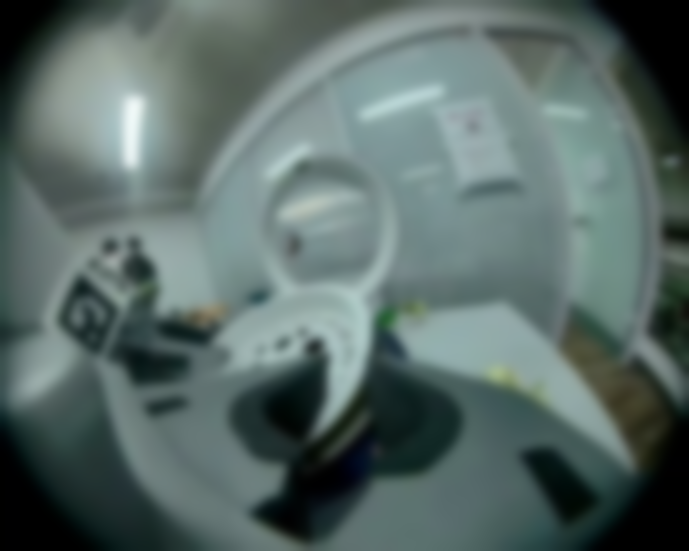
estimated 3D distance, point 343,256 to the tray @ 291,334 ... 13.9 centimeters
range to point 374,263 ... 23.6 centimeters
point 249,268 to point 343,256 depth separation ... 146.0 centimeters
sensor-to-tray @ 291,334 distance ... 18.7 centimeters
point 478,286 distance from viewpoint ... 70.1 centimeters
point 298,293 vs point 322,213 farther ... point 322,213
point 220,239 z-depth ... 200.4 centimeters
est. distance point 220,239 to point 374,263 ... 257.8 centimeters
